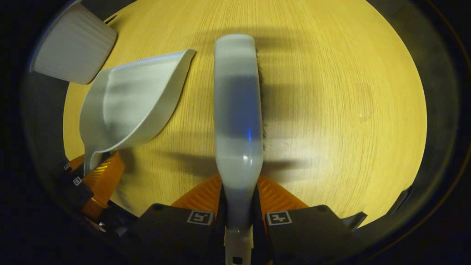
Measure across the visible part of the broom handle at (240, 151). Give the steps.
Actual size ≈ 3.6 cm
Edges: (215, 153), (263, 151)
Size in pixels = √((263 − 215)² + (153 − 151)²) = 48 px
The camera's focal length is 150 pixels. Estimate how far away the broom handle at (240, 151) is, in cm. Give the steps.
Distance = focal length × actual size ÷ size in pixels = 150 × 3.6 ÷ 48 = 11.2 cm
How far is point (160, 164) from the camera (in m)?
0.156
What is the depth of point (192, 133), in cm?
15.4
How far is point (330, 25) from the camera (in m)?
0.144
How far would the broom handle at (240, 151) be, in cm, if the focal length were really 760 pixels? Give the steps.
Distance = focal length × actual size ÷ size in pixels = 760 × 3.6 ÷ 48 = 57.0 cm
